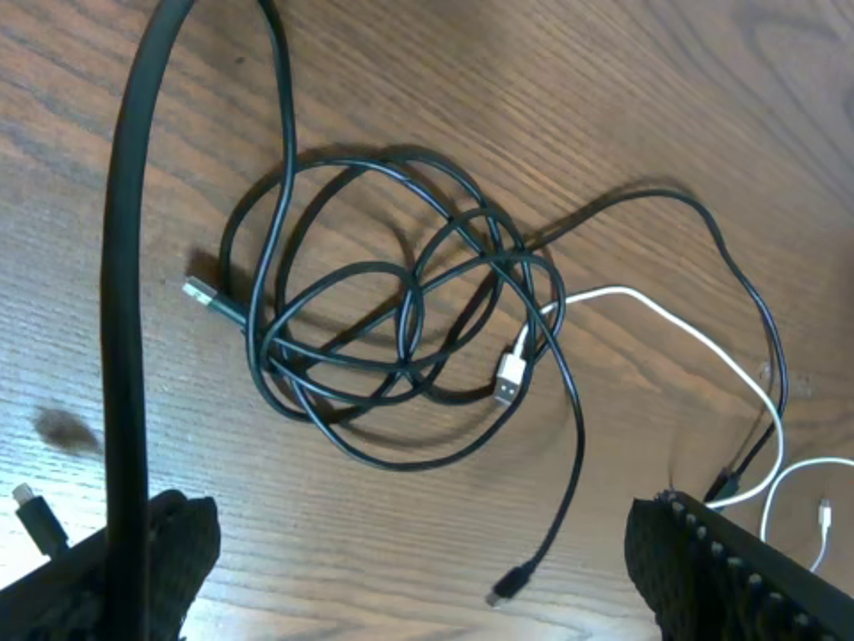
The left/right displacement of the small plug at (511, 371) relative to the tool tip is 0.05m to the right.
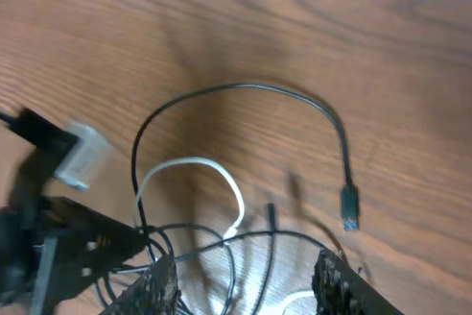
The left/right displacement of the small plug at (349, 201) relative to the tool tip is 0.10m to the right.
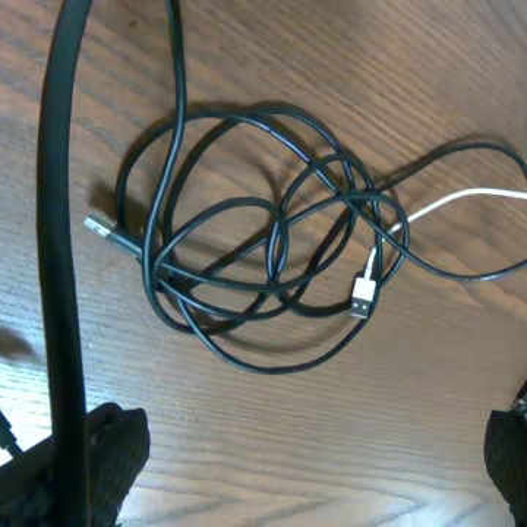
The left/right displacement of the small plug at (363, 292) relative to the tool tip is 0.03m to the right.
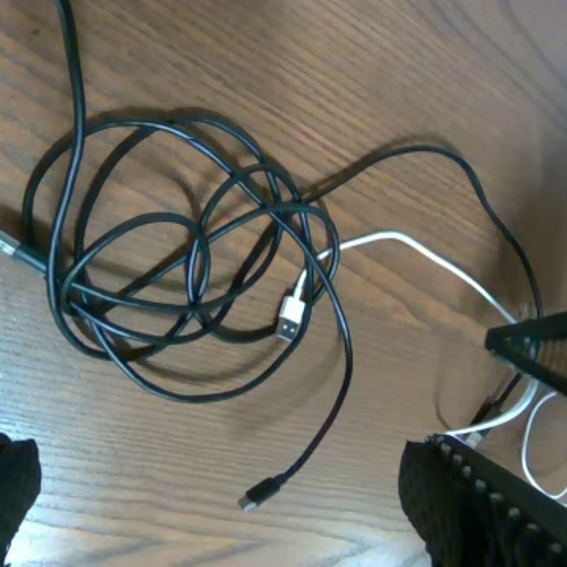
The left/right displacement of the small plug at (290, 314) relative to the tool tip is 0.04m to the right.
